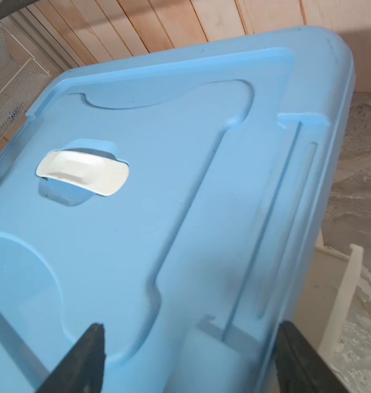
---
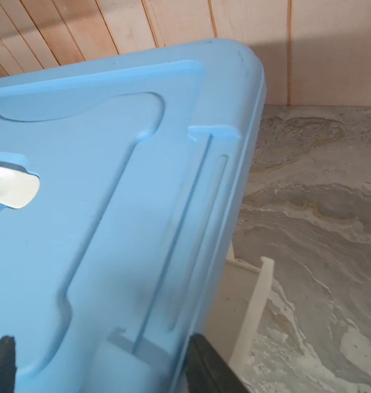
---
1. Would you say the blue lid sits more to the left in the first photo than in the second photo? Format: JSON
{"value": "no"}
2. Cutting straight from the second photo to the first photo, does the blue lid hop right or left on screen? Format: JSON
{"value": "right"}
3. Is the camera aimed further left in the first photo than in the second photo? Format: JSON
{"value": "yes"}
